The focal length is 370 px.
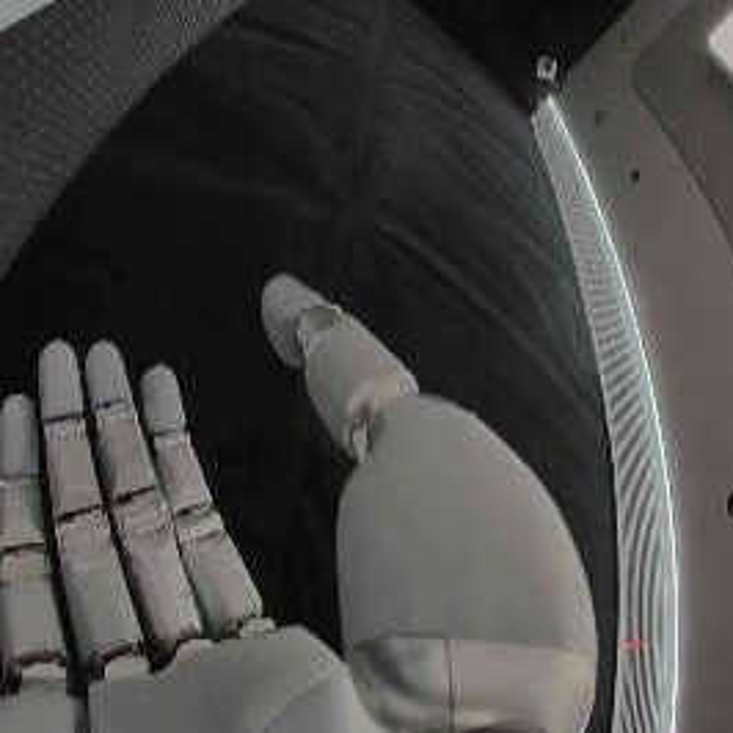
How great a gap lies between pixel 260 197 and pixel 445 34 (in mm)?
2141

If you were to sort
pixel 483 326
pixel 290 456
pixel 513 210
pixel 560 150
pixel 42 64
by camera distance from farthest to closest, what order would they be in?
pixel 560 150, pixel 513 210, pixel 483 326, pixel 290 456, pixel 42 64

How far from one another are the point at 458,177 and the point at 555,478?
0.897m

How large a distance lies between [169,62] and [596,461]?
157.1 centimetres

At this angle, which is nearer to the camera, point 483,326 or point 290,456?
point 290,456

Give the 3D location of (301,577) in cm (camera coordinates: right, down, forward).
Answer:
(-9.8, 27.5, 55.8)

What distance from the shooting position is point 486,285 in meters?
1.182

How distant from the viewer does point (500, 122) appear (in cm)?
195.6

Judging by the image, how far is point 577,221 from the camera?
198.1 cm

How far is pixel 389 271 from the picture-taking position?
3.057ft

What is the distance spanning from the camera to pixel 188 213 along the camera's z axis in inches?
26.44

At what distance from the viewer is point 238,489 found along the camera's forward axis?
1.801 feet

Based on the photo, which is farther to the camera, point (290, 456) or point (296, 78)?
point (296, 78)

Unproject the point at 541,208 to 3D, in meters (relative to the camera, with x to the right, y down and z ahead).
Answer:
(0.915, -0.652, 1.801)

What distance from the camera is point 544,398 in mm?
1177

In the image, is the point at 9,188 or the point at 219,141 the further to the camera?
the point at 219,141

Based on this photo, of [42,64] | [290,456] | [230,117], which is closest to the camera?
[42,64]

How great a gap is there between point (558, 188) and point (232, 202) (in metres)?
2.137

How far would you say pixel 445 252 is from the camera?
1.103 meters

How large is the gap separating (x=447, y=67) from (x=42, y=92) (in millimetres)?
2166

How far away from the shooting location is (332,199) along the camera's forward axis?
910 mm

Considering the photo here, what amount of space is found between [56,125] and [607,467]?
68.50 inches

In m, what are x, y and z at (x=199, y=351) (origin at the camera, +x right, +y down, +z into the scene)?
(-0.282, -0.025, 0.589)
